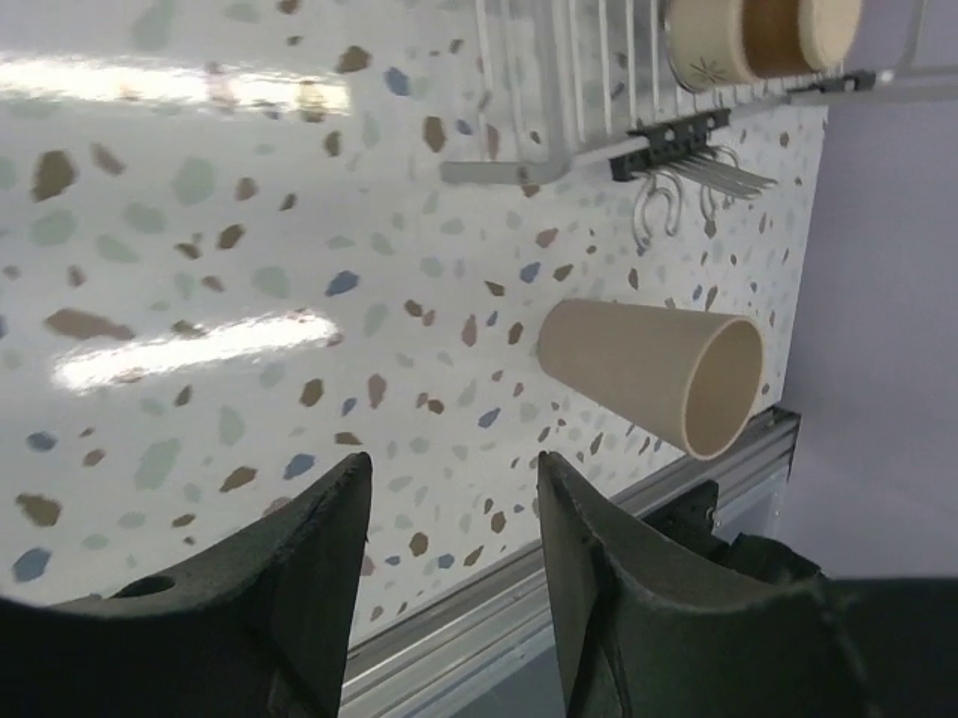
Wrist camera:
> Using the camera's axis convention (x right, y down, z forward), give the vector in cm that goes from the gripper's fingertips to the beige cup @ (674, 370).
[11.0, -2.1, 17.1]
